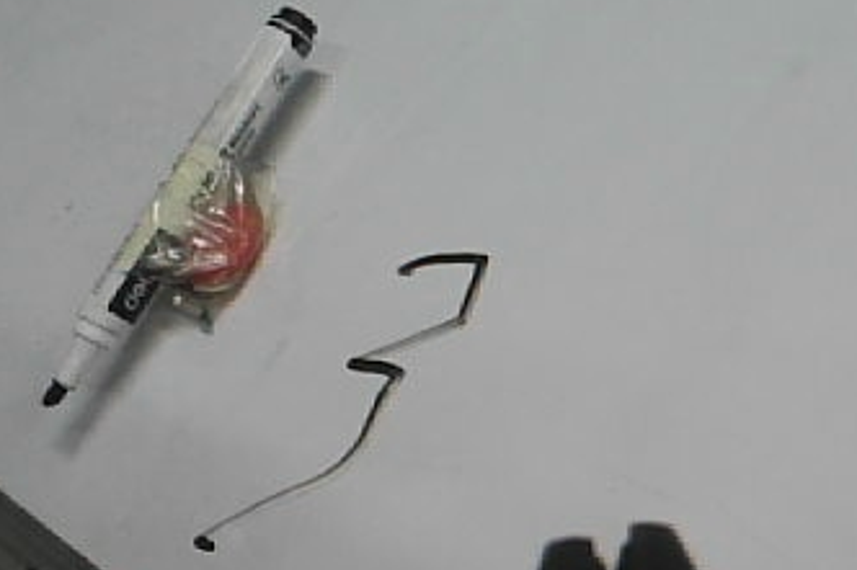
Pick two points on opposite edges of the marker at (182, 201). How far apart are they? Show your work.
True span ≈ 14.2 cm
Endpoints: (50, 406), (303, 14)
Apparent span = √((303 - 50)² + (406 - 14)²) = 467 px
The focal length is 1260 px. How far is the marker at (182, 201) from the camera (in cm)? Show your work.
Distance = focal length · true span / apparent span = 1260 · 14.2 / 467 = 38.3 cm
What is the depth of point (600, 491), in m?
0.307
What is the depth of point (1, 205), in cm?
45.5
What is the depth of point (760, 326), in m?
0.309
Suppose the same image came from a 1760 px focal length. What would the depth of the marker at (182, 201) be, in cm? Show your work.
Distance = focal length · true span / apparent span = 1760 · 14.2 / 467 = 53.5 cm
